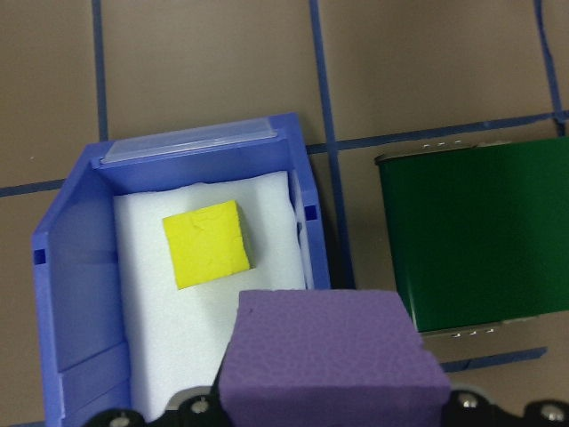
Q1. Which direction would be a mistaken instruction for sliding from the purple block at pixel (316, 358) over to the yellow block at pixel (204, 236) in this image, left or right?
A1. right

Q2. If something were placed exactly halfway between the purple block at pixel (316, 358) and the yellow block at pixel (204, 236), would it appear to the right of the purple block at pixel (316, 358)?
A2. no

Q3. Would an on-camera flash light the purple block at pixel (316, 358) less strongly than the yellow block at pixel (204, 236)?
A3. no

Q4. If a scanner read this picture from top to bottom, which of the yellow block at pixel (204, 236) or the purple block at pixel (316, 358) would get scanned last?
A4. the purple block

